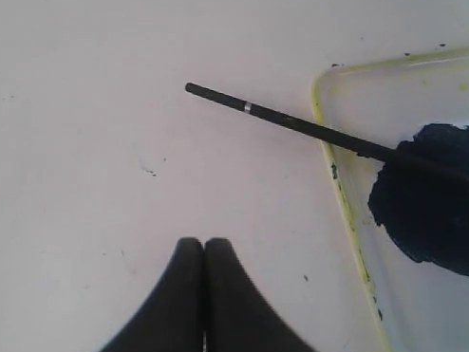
Question: After a quarter turn counterclockwise, is the paint puddle at column 446, row 225 below or above the brush at column 365, row 149?
Answer: above

Question: Were the photo printed and hung upside down on a wall, which of the brush at column 365, row 149 or the paint puddle at column 446, row 225 would be seen nearer the floor?
Answer: the brush

Question: If the brush at column 365, row 149 is towed to the left on screen, is it being pulled toward the paint puddle at column 446, row 225?
Answer: no

